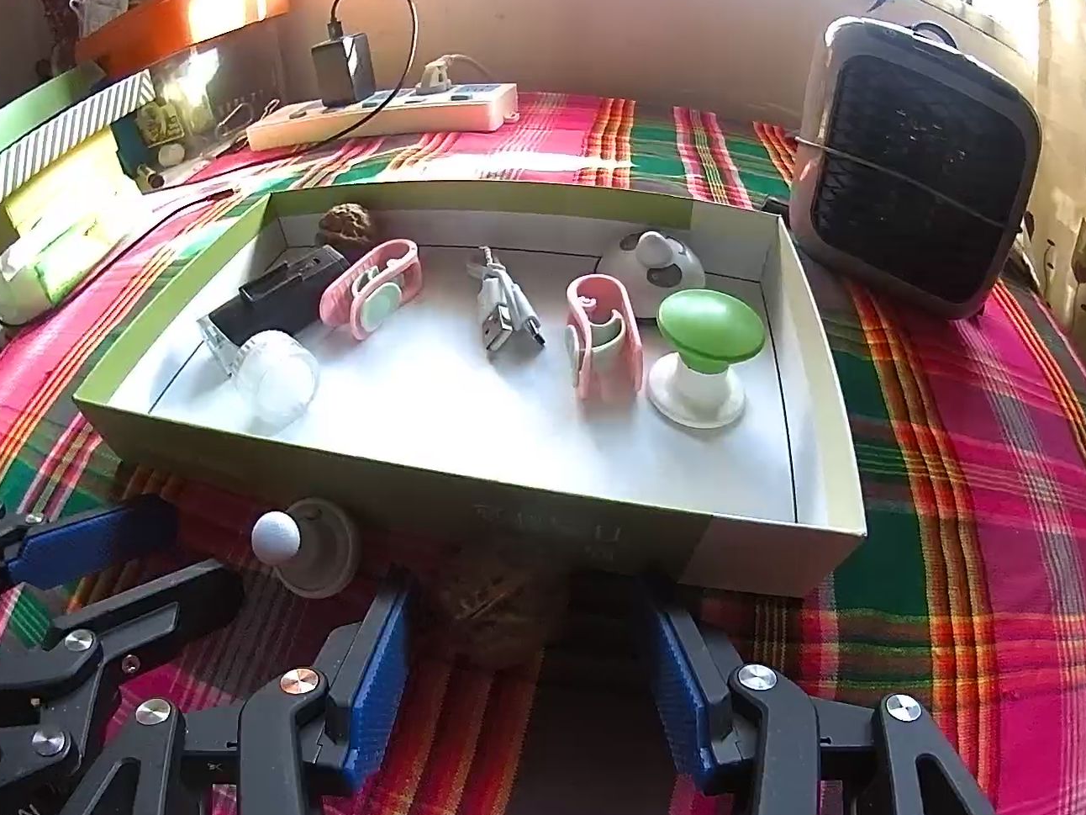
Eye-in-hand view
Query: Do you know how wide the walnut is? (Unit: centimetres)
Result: roughly 2.8cm
